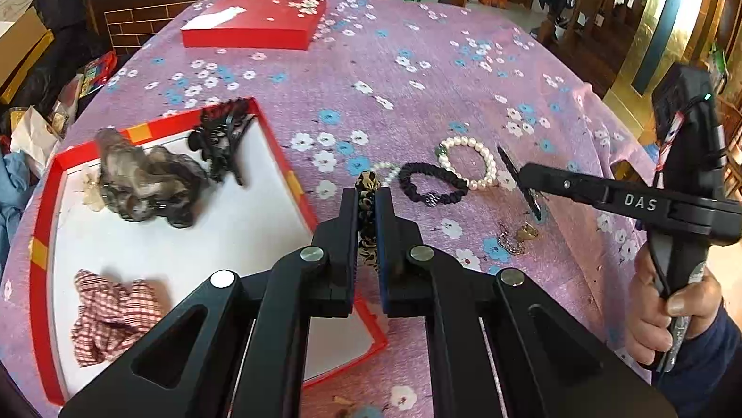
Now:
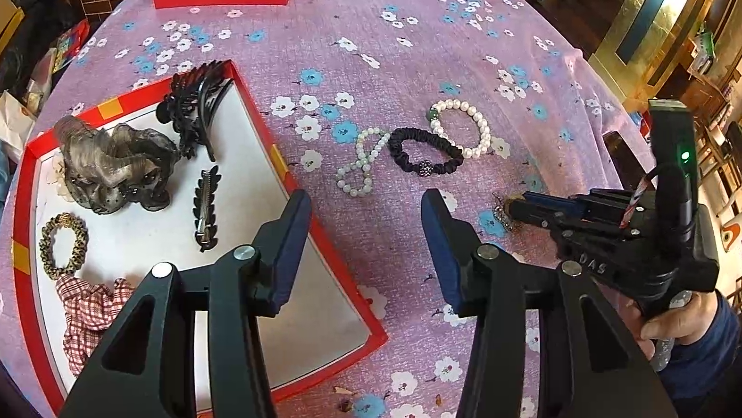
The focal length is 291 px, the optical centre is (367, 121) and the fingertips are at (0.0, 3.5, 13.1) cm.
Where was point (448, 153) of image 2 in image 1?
[454, 185]
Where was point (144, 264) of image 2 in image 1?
[166, 271]
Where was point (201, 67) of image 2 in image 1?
[227, 103]
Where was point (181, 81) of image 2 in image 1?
[209, 114]
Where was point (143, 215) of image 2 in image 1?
[168, 230]
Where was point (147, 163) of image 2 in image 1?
[177, 184]
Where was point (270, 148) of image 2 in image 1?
[289, 177]
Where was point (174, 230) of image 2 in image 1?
[197, 246]
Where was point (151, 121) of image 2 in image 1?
[181, 147]
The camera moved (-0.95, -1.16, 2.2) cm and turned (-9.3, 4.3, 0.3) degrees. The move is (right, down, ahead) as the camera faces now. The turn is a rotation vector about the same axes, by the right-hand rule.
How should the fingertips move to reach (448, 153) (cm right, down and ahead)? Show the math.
Match in image 1: (454, 185)
Lens distortion: too large to triangulate
Estimated depth ≈ 24.5 cm
Right of the camera ≈ 7.0 cm
Down from the camera ≈ 2.8 cm
From the fingertips = (right, down, depth) − fingertips = (7.0, 2.8, 24.5) − (0.0, 3.5, 13.1) = (7.0, -0.7, 11.4) cm
Between the fingers? no
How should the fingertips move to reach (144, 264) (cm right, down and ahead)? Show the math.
Match in image 1: (166, 271)
Lens distortion: significant, but it mostly cancels in the depth
Without the rotation = (166, 271) rotated by (9.3, -4.3, -0.3) degrees = (148, 223)
Shift in y = 223 − 264 = -41 px
Pixels from centre = 223 − 121 = 102 px
Depth = (focal length × move down − pixels from centre × move ahead) / shift = (291 × (-1.16) − 102 × 2.2) / (-41) = (-337.56 − 224.4) / (-41) = -561.96 / (-41) = 13.7 cm
Right of the camera ≈ -15.3 cm
Down from the camera ≈ 9.8 cm
From the fingertips = (right, down, depth) − fingertips = (-15.3, 9.8, 13.7) − (0.0, 3.5, 13.1) = (-15.3, 6.3, 0.6) cm
Between the fingers? no
